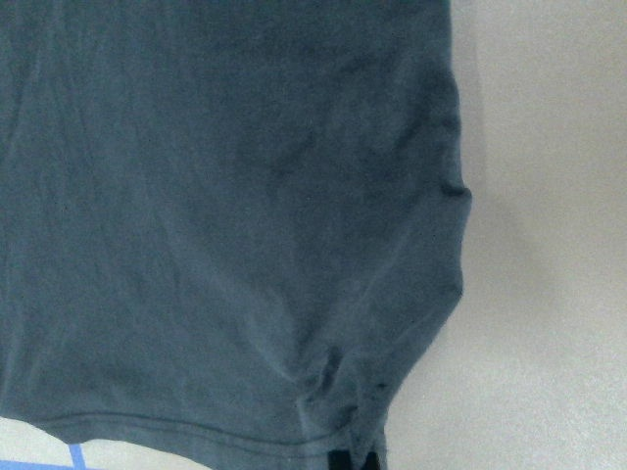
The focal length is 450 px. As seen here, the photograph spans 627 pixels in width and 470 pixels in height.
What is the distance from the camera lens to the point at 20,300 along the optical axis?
0.28 meters

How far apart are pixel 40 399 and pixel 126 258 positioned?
0.12m

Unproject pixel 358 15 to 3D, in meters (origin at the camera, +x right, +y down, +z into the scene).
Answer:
(0.019, -0.095, 0.197)

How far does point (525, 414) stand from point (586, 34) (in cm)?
16.9

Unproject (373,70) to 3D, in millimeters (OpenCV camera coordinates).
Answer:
(26, -72, 200)

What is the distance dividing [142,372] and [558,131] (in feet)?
0.81

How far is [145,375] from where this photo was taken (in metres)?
0.26

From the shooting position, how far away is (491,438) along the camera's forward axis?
222 mm

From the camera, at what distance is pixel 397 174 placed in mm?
203

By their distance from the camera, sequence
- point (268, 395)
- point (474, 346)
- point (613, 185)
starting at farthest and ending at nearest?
1. point (268, 395)
2. point (474, 346)
3. point (613, 185)

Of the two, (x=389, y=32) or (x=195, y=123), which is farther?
(x=195, y=123)

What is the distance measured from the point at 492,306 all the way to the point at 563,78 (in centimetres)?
10.2

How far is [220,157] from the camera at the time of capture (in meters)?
0.23

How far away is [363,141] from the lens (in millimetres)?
207

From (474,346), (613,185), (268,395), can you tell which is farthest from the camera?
(268,395)

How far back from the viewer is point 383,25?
0.20m

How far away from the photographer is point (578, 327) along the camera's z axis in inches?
7.88

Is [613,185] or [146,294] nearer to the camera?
[613,185]

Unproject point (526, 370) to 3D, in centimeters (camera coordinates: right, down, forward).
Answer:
(9.8, 6.4, 21.0)

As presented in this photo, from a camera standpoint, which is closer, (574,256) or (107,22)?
(574,256)

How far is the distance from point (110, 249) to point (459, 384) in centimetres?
20.0

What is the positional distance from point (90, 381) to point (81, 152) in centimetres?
13.8

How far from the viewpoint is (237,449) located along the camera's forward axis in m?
0.26
